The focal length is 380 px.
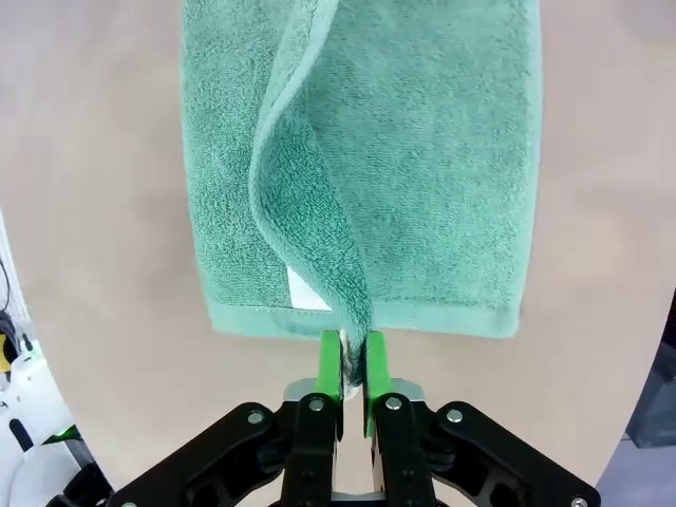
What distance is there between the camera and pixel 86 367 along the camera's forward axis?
0.334 m

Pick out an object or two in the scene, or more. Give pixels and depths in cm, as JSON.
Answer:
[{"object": "towel", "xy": [423, 169], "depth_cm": 19.3}]

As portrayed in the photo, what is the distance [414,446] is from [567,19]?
0.686ft

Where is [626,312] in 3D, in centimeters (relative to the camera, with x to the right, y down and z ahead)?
(17.9, 3.1, 19.0)

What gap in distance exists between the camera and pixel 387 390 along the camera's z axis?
0.369ft

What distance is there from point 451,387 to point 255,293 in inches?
5.54

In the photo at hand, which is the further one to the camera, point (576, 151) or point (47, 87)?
point (47, 87)

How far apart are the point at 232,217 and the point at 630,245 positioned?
9.44 inches

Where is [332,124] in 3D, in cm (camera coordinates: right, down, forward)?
(-0.4, -7.4, 19.6)

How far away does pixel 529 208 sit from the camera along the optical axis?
18.6 centimetres

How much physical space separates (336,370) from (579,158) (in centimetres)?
16.4

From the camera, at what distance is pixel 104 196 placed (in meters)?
0.251

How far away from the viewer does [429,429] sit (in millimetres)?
99

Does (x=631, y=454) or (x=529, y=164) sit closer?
(x=529, y=164)

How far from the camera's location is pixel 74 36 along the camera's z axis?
21.2 cm

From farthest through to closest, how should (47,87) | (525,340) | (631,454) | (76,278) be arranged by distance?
(631,454) → (76,278) → (47,87) → (525,340)

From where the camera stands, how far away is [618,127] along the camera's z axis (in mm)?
159

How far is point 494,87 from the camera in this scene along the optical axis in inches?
6.66
